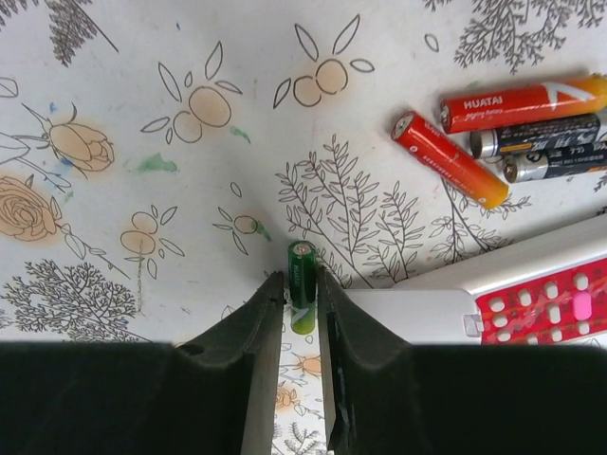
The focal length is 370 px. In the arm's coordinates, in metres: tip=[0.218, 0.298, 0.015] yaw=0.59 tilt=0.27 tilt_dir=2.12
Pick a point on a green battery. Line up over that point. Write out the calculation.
Green battery: pixel (302, 255)
Spot straight below the gripper: (300, 279)
Error right in the picture ≈ 0.001 m
Error up in the picture ≈ 0.016 m
Picture right, in the arm's axes = (cos(yaw), sin(yaw)) = (cos(0.59), sin(0.59)) = (0.831, 0.556)
Picture up, in the arm's axes = (-sin(yaw), cos(yaw)) = (-0.556, 0.831)
Move = error right × picture right + error up × picture up = 0.001 × (0.831, 0.556) + 0.016 × (-0.556, 0.831) = (-0.008, 0.014) m
Goal = tip + move = (0.218, 0.298) + (-0.008, 0.014) = (0.210, 0.312) m
Length of the move = √((-0.008)² + 0.014²) = 0.016 m
Lined up before moving (within 0.02 m)? 0.016 < 0.02, so yes
